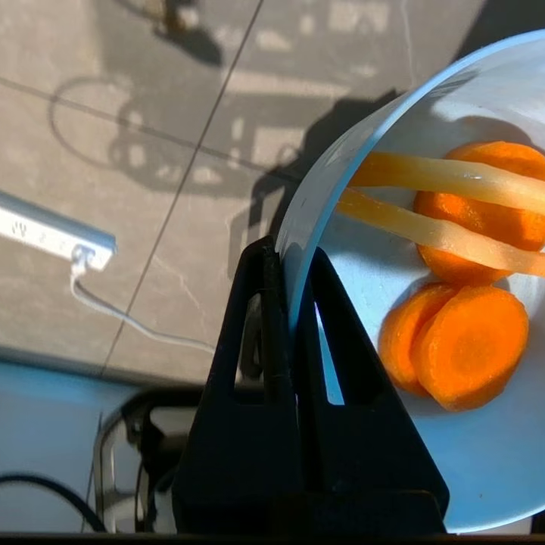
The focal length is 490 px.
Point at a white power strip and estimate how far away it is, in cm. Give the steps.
Location: (6, 216)
Edge pixels: (35, 247), (49, 210)
Span in pixels = √((49 − 35)² + (247 − 210)²) = 40 px
Actual span ≈ 6.7 cm
Distance from the camera = focal length × actual span ÷ span in pixels = 490 × 6.7 ÷ 40 = 82.1 cm
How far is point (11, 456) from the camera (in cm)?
97.6
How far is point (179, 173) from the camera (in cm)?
72.8
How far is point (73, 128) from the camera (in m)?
0.667
